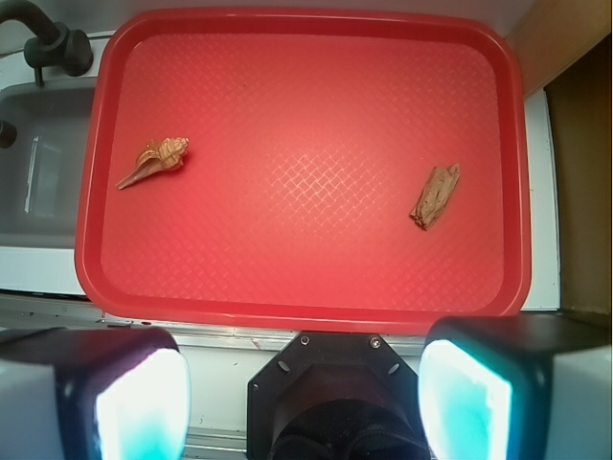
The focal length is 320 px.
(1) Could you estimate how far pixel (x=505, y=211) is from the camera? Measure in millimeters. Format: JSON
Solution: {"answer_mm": 314}
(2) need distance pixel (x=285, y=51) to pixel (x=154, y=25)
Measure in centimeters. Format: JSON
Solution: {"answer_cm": 14.8}
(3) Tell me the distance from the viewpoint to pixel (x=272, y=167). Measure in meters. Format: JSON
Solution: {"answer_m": 0.320}
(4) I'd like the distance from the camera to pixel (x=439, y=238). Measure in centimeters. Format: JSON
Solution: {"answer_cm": 31.4}
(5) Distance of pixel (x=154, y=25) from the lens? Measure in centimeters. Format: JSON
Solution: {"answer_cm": 33.0}
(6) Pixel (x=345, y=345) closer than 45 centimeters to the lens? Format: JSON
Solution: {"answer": true}
